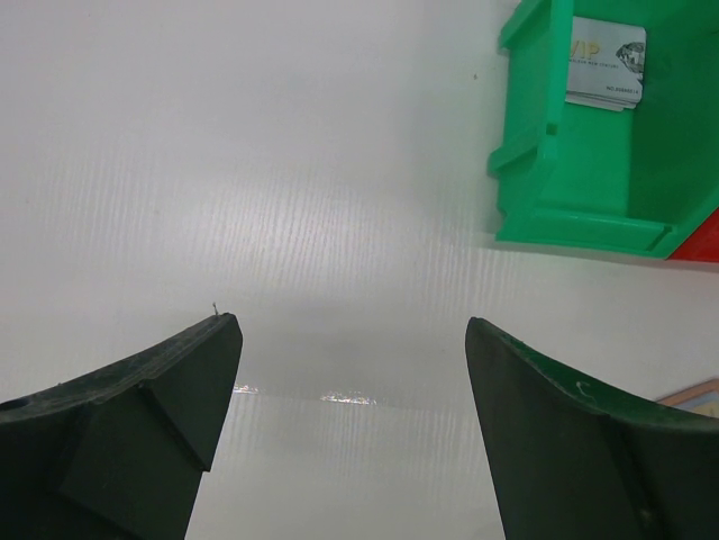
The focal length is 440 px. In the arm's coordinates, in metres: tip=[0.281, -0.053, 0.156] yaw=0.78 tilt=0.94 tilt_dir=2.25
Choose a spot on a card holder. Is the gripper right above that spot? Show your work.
Card holder: at (692, 394)
Where the gripper would land: (332, 307)
Error right in the picture ~ 0.267 m
Error up in the picture ~ -0.064 m
Picture right, in the arm's axes = (cos(yaw), sin(yaw)) = (cos(0.78), sin(0.78)) = (0.711, 0.703)
Picture up, in the arm's axes = (-sin(yaw), cos(yaw)) = (-0.703, 0.711)
Move = error right * picture right + error up * picture up = 0.267 * (0.711, 0.703) + (-0.064) * (-0.703, 0.711) = (0.235, 0.142) m
New position = tip + move = (0.281, -0.053) + (0.235, 0.142) = (0.516, 0.089) m
Distance to move = sqrt(0.235**2 + 0.142**2) = 0.275 m
Lined up (within 0.02 m)? 0.275 >= 0.02, so no
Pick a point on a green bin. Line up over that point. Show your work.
Green bin: at (584, 169)
Where the gripper would land: (332, 307)
Error right in the picture ~ 0.180 m
Error up in the picture ~ 0.099 m
Picture right, in the arm's axes = (cos(yaw), sin(yaw)) = (cos(0.78), sin(0.78)) = (0.711, 0.703)
Picture up, in the arm's axes = (-sin(yaw), cos(yaw)) = (-0.703, 0.711)
Move = error right * picture right + error up * picture up = 0.180 * (0.711, 0.703) + 0.099 * (-0.703, 0.711) = (0.058, 0.197) m
New position = tip + move = (0.281, -0.053) + (0.058, 0.197) = (0.339, 0.144) m
Distance to move = sqrt(0.058**2 + 0.197**2) = 0.205 m
Already lined up (within 0.02 m)? 0.205 >= 0.02, so no
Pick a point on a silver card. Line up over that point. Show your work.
Silver card: at (606, 63)
Where the gripper would land: (332, 307)
Error right in the picture ~ 0.193 m
Error up in the picture ~ 0.174 m
Picture right, in the arm's axes = (cos(yaw), sin(yaw)) = (cos(0.78), sin(0.78)) = (0.711, 0.703)
Picture up, in the arm's axes = (-sin(yaw), cos(yaw)) = (-0.703, 0.711)
Move = error right * picture right + error up * picture up = 0.193 * (0.711, 0.703) + 0.174 * (-0.703, 0.711) = (0.015, 0.259) m
New position = tip + move = (0.281, -0.053) + (0.015, 0.259) = (0.296, 0.206) m
Distance to move = sqrt(0.015**2 + 0.259**2) = 0.259 m
Already lined up (within 0.02 m)? 0.259 >= 0.02, so no
